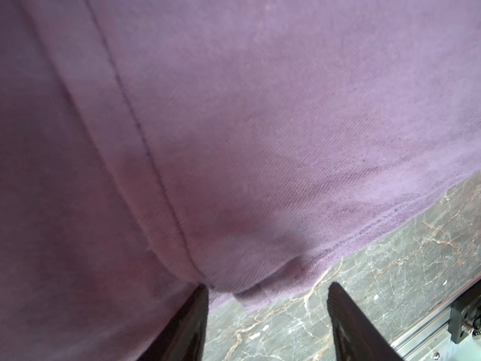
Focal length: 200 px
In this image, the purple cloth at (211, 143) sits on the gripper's left.
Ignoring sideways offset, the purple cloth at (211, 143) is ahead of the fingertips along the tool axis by 1.4cm.
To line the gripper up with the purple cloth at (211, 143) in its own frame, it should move 2.1cm left and 6.4cm up.
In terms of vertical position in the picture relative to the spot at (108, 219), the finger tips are further down.
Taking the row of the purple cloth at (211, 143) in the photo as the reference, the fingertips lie below it.
